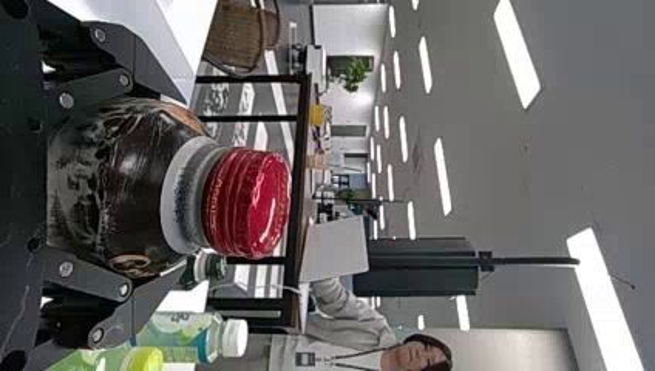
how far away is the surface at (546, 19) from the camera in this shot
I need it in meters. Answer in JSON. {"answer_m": 2.69}
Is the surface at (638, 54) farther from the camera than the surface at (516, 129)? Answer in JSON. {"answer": false}
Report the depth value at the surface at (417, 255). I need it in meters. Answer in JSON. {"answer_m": 1.88}
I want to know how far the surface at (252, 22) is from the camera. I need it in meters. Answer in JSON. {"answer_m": 1.51}
